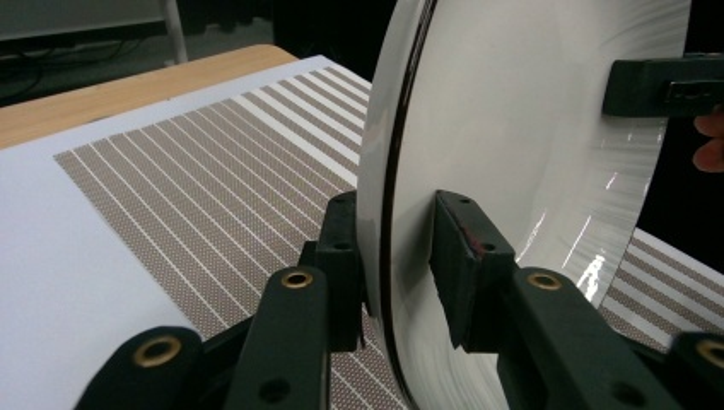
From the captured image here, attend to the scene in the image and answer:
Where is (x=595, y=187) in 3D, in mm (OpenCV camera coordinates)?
(117, -9, 185)

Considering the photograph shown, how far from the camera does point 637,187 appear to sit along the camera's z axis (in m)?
0.185

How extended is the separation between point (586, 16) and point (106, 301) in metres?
0.274

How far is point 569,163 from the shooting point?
0.584 ft

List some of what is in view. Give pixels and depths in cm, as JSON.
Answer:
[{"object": "brown-striped mat", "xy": [212, 190], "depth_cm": 27.5}, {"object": "plate", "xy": [531, 128], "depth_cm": 15.5}]

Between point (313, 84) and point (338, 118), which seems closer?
point (338, 118)

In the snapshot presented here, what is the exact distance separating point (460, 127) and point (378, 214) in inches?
2.09

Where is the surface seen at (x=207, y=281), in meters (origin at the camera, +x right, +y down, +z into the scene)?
(-0.094, 0.046, 0.224)

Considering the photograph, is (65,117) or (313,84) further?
(313,84)

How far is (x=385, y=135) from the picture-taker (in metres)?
0.076

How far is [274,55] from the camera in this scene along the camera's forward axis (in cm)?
48.1

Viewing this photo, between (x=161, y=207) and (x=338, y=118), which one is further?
(x=338, y=118)

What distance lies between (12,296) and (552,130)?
29.1 centimetres

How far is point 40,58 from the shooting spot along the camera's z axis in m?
1.384

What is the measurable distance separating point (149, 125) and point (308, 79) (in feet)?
0.556

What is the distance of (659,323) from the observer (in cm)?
24.9

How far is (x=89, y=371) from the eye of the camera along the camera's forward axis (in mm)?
182

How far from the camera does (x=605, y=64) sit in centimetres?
16.2
